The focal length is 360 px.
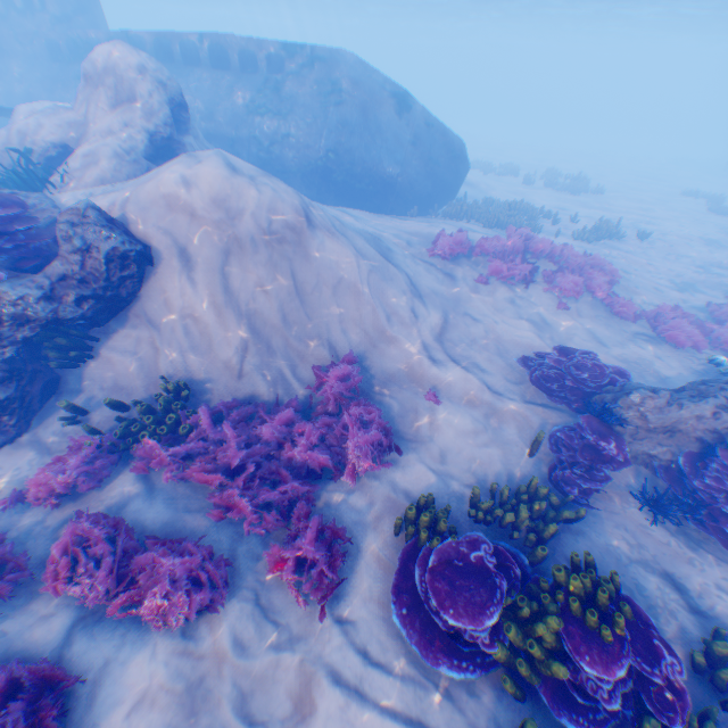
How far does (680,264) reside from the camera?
16.4m

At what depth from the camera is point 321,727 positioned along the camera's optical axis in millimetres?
4141

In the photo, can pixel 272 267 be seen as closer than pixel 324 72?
Yes

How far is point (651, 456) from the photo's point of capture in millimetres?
7059

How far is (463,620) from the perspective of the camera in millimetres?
4496

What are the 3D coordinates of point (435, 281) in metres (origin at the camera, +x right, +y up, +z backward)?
(2.14, 2.48, -10.95)

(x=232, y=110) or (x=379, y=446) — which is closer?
(x=379, y=446)

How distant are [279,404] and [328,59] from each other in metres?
15.8

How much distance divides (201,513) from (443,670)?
421 cm

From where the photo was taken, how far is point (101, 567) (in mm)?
5133

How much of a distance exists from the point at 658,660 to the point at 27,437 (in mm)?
10212

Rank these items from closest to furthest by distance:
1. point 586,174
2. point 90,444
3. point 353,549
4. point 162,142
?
point 353,549 → point 90,444 → point 162,142 → point 586,174

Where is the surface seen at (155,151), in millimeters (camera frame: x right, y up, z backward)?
(-6357, 6461, -11086)

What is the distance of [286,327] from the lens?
25.9ft

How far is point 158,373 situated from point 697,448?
34.3 ft

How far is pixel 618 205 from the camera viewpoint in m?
23.5

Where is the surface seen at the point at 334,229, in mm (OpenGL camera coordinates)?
(-717, 3330, -8992)

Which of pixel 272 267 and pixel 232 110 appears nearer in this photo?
pixel 272 267

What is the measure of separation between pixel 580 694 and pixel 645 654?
2.85ft

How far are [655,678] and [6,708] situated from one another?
6.90 meters

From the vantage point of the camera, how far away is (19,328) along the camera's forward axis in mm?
6293

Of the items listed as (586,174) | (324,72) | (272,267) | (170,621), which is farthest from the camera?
(586,174)

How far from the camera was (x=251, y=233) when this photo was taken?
24.8 feet
